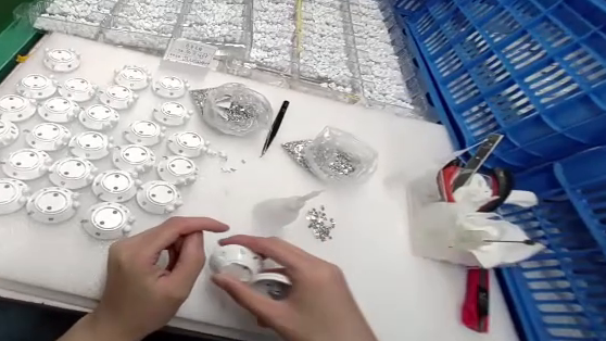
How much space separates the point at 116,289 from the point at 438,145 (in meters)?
0.49

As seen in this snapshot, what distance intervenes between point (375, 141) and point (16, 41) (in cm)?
50.7

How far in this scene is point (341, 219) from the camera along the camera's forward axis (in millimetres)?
409

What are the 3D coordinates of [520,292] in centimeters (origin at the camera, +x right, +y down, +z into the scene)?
(24.1, 19.2, 57.1)

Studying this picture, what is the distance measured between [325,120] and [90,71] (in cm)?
31.4

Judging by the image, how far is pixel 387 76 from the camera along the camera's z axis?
2.194ft

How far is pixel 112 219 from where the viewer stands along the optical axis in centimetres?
26.8

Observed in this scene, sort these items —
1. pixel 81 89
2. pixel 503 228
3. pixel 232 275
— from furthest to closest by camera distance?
1. pixel 503 228
2. pixel 81 89
3. pixel 232 275

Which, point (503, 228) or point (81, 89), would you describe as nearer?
point (81, 89)

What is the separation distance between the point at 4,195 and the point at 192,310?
8.05 inches

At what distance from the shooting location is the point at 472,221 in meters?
0.43

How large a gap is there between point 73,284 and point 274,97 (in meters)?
0.37

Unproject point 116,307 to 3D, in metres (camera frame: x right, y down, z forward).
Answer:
(-0.124, 0.127, 0.221)

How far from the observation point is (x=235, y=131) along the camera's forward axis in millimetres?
392

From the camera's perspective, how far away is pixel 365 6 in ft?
2.70

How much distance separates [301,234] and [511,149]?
40.8cm

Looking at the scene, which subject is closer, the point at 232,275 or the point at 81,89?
the point at 232,275

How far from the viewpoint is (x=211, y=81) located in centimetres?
45.2

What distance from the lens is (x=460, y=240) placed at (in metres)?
0.40

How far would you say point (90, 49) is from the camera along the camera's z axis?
1.235 ft

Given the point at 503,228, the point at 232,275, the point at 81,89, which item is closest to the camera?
the point at 232,275

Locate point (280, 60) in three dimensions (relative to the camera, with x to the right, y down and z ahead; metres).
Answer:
(-0.034, -0.234, 0.562)

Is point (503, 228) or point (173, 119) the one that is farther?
point (503, 228)
